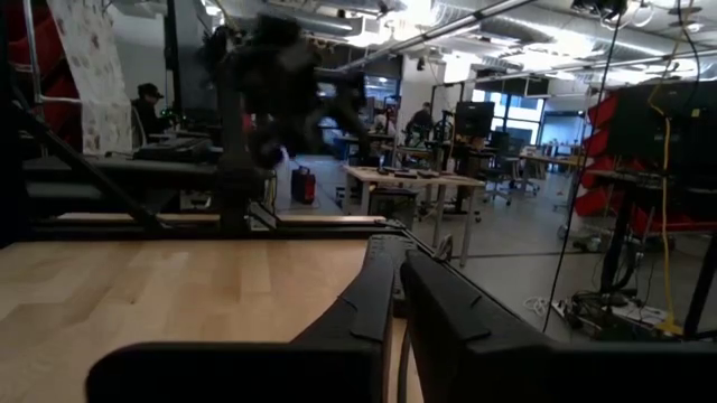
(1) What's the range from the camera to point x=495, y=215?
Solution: I'd estimate 4.992m.
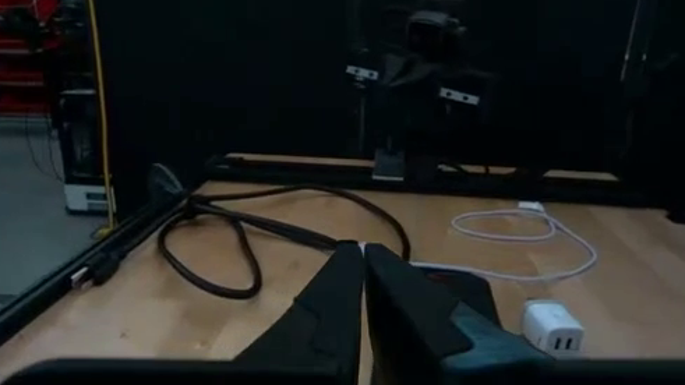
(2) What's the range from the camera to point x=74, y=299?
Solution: I'd estimate 0.414m.
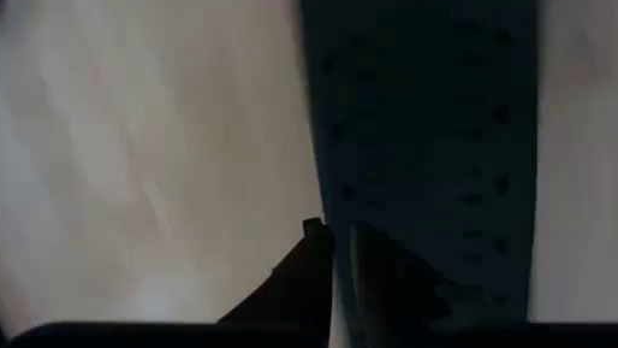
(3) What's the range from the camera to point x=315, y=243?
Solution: I'd estimate 0.089m.
